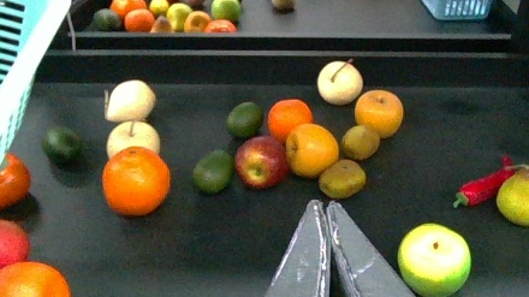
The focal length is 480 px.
From the image, the width of the red apple near (x=261, y=164) is estimated at 3 inches.
The pear near (x=525, y=200) and the red apple near (x=261, y=164) are 14 inches apart.
In this image, the depth of the green apple near (x=434, y=254) is roughly 22 inches.
The distance from the red chilli near (x=480, y=190) to the green apple near (x=434, y=254) is 8 inches.
